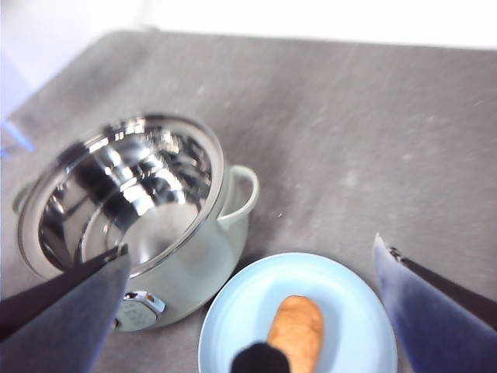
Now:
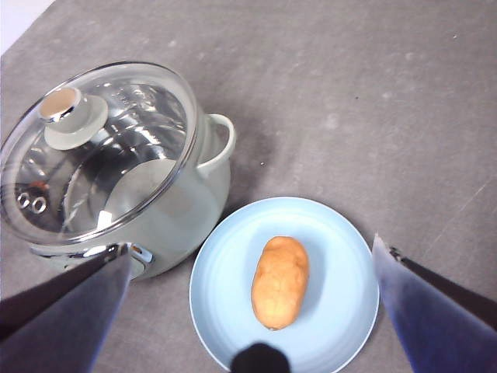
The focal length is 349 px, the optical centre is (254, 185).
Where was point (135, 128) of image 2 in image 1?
[159, 172]
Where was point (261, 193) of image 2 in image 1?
[277, 245]
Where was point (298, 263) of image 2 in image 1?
[314, 327]
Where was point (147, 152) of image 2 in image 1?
[167, 196]
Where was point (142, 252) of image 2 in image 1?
[154, 301]
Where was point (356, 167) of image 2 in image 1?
[375, 227]
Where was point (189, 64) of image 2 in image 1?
[214, 112]
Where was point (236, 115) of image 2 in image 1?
[256, 165]
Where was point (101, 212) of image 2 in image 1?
hidden
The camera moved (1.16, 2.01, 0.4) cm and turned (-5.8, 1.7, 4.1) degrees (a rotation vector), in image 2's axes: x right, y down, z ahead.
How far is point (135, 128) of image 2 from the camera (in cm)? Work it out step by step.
In image 1: (159, 172)
Lens distortion: small
Without the rotation = (159, 172) rotated by (5.8, -1.7, -4.1) degrees = (145, 143)
Parallax in y = 143 − 128 = 15 px
Pixels from centre = 143 − 185 = -42 px
Depth = (focal length × move down − pixels from centre × move ahead) ÷ parallax = (349 × 2.01 − (-42) × 0.4) ÷ 15 = (701.49 − (-16.8)) ÷ 15 = 718.29 ÷ 15 = 47.9 cm
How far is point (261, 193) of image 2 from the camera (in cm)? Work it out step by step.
In image 1: (277, 245)
Lens distortion: small
Without the rotation = (277, 245) rotated by (5.8, -1.7, -4.1) degrees = (269, 208)
Parallax in y = 208 − 193 = 15 px
Pixels from centre = 208 − 185 = 23 px
Depth = (focal length × move down − pixels from centre × move ahead) ÷ parallax = (349 × 2.01 − 23 × 0.4) ÷ 15 = (701.49 − 9.2) ÷ 15 = 692.29 ÷ 15 = 46.2 cm
